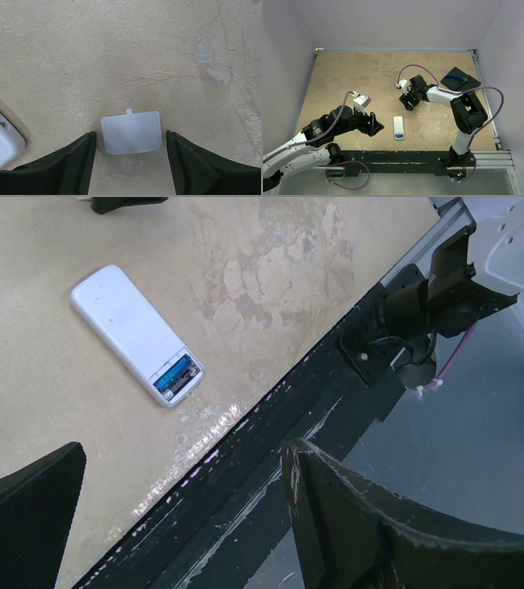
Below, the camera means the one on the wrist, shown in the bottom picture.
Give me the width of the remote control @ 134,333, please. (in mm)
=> 53 millimetres
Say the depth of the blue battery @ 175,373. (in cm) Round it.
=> 37 centimetres
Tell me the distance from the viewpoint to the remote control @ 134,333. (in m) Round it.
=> 0.35 metres
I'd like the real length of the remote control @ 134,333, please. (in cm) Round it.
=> 13 centimetres
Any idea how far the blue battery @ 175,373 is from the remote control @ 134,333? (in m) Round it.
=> 0.05 metres
